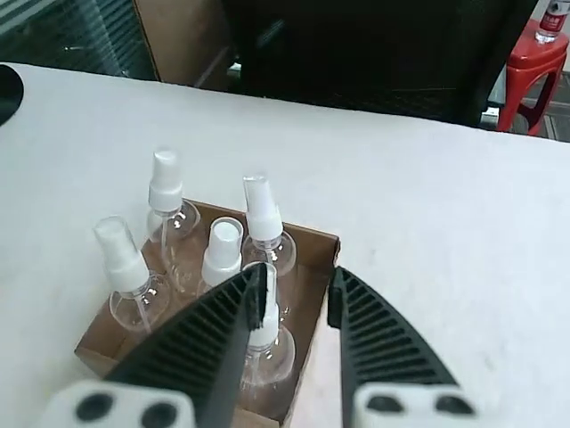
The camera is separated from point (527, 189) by 18.8 inches.
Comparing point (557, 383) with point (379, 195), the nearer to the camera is point (557, 383).
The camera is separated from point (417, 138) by 21.2 inches.
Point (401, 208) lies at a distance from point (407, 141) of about 4.8 inches.
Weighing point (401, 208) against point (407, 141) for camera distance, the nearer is point (401, 208).
